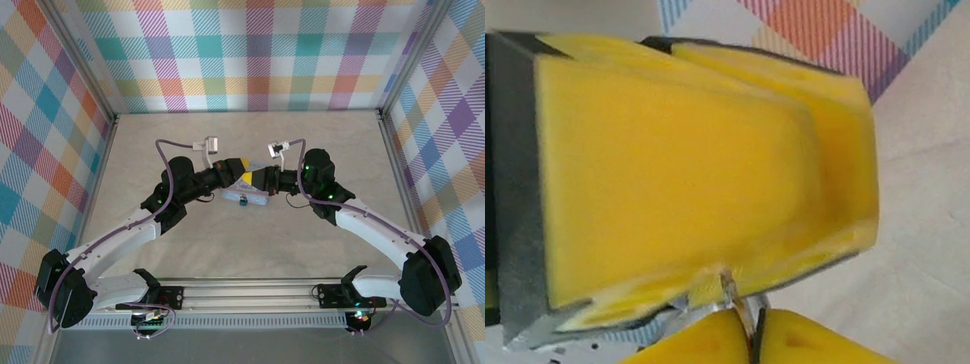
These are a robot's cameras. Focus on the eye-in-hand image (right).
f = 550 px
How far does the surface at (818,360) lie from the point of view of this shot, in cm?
7.5 centimetres
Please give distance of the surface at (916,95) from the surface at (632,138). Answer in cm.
59.6 centimetres
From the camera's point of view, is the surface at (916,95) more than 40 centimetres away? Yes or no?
Yes
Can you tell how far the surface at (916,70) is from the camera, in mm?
632 millimetres
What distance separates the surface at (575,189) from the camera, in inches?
2.6 inches
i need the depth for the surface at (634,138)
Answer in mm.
65 millimetres
